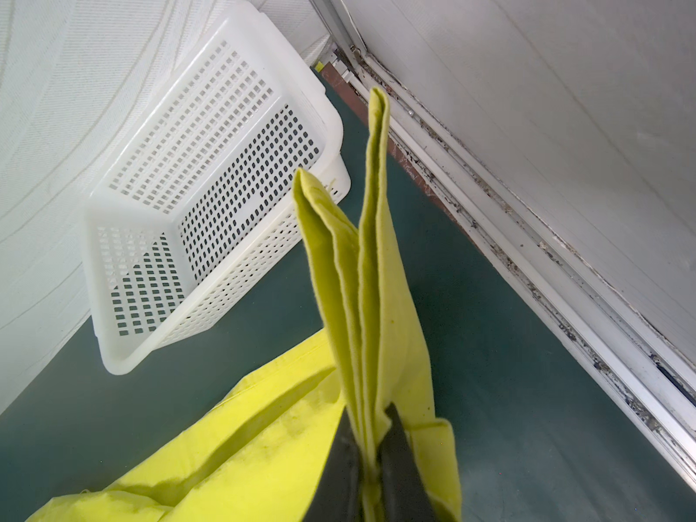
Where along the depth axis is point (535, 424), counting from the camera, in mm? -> ~233 millimetres.
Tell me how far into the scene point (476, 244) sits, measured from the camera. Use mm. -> ~280 millimetres.
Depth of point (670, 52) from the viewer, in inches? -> ~3.5 inches.
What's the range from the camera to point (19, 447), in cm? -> ~59.2 centimetres.
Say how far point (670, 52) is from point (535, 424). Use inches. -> ~9.5 inches.
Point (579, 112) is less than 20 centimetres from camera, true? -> Yes.
